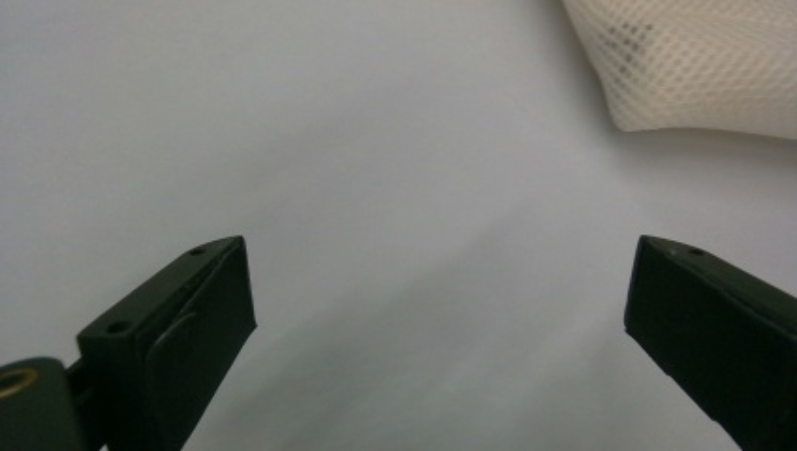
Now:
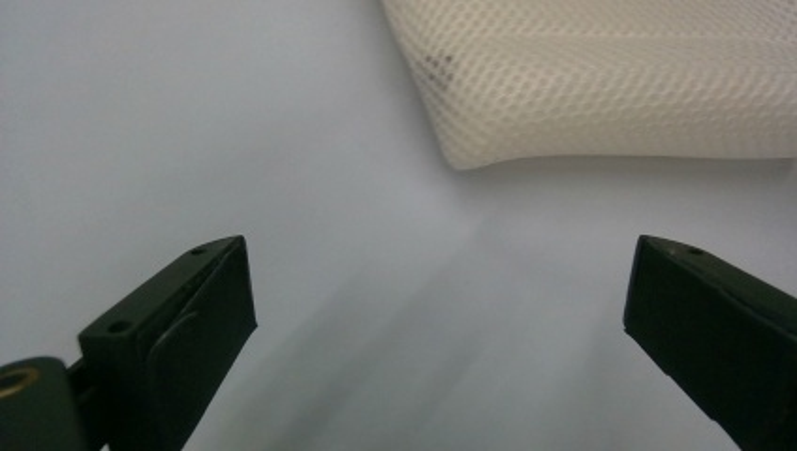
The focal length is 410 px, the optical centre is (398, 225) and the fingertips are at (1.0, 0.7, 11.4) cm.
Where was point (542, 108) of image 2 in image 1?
[724, 79]
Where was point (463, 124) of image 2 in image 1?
[641, 90]
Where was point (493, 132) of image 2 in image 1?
[671, 98]
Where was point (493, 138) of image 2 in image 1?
[670, 103]
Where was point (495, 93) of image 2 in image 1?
[679, 62]
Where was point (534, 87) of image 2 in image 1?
[719, 59]
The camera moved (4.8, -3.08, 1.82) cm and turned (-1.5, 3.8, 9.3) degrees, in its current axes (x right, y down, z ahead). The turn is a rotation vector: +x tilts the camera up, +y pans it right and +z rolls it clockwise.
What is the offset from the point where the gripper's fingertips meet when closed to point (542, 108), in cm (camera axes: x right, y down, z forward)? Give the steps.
Match in image 1: (724, 79)
Lens distortion: small
With the camera's turn undone = (724, 79) rotated by (1.5, -3.8, -9.3) degrees = (658, 27)
Parallax in x = 658 - 542 = 116 px
Pixels from centre = 658 - 398 = 260 px
Depth = (focal length * move right - pixels from centre * move ahead) / parallax = (410 * 4.8 - 260 * 1.82) / 116 = (1968 - 473.2) / 116 = 1494.8 / 116 = 12.9 cm
Right of the camera = (x - centre x) * depth / focal length = (542 - 398) * 12.9 / 410 = 4.5 cm
Down from the camera = (y - centre y) * depth / focal length = (108 - 225) * 12.9 / 410 = -3.7 cm
Offset = (right, down, depth) - fingertips = (4.5, -3.7, 12.9) - (1.0, 0.7, 11.4) = (3.5, -4.4, 1.5) cm
Between the fingers? no
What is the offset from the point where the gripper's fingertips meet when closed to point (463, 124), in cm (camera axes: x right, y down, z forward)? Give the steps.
Match in image 1: (641, 90)
Lens distortion: small
With the camera's turn undone = (641, 90) rotated by (1.5, -3.8, -9.3) degrees = (583, 48)
Parallax in x = 583 - 463 = 120 px
Pixels from centre = 583 - 398 = 185 px
Depth = (focal length * move right - pixels from centre * move ahead) / parallax = (410 * 4.8 - 185 * 1.82) / 120 = (1968 - 336.7) / 120 = 1631.3 / 120 = 13.6 cm
Right of the camera = (x - centre x) * depth / focal length = (463 - 398) * 13.6 / 410 = 2.2 cm
Down from the camera = (y - centre y) * depth / focal length = (124 - 225) * 13.6 / 410 = -3.4 cm
Offset = (right, down, depth) - fingertips = (2.2, -3.4, 13.6) - (1.0, 0.7, 11.4) = (1.2, -4.1, 2.2) cm
Between the fingers? no
